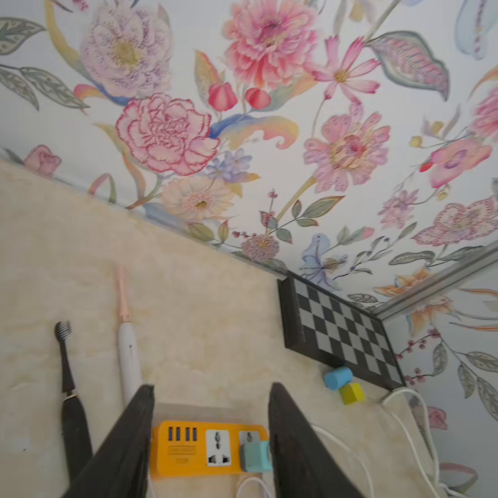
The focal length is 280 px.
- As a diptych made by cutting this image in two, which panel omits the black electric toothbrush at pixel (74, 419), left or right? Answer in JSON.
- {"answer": "right"}
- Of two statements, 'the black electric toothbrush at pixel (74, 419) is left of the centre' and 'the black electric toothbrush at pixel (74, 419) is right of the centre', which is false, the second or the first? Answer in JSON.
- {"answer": "the second"}
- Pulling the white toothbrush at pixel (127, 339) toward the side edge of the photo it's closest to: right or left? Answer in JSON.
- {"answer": "left"}
